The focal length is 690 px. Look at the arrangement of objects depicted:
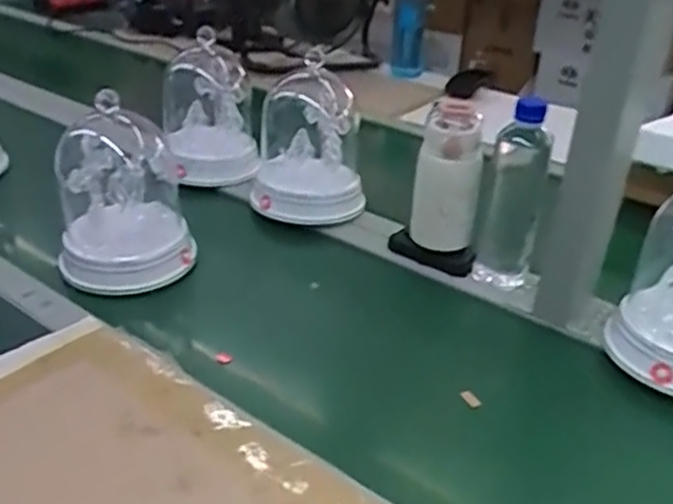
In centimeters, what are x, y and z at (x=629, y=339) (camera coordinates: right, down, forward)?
(29.1, 8.7, 68.7)

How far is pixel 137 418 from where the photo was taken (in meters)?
0.587

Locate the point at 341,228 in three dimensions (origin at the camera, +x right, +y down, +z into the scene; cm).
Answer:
(0.7, -3.2, 92.3)

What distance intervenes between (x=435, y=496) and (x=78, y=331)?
61.1cm

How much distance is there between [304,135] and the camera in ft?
3.137

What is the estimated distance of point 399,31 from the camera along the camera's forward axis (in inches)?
56.97

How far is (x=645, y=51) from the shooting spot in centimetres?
59.0

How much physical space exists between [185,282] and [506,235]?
37.4 cm

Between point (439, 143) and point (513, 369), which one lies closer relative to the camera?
point (439, 143)

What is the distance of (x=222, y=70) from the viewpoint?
1035 mm

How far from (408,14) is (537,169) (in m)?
0.839

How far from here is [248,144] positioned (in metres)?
1.043

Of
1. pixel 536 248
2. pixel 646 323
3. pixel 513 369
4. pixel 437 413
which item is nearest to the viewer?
pixel 646 323

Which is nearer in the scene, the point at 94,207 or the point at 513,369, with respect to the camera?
the point at 94,207

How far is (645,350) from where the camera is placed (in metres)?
0.666

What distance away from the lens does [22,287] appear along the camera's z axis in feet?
2.481

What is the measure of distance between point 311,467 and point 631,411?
1.328ft

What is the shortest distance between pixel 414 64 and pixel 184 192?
770mm

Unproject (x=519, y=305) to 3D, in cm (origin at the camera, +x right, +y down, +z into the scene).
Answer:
(20.2, 6.0, 76.4)

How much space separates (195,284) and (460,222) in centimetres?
32.3

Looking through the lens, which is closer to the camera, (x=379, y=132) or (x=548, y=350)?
(x=548, y=350)

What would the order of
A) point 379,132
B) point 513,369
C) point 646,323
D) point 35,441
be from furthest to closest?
point 379,132, point 513,369, point 646,323, point 35,441

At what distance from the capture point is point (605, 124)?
2.039 ft
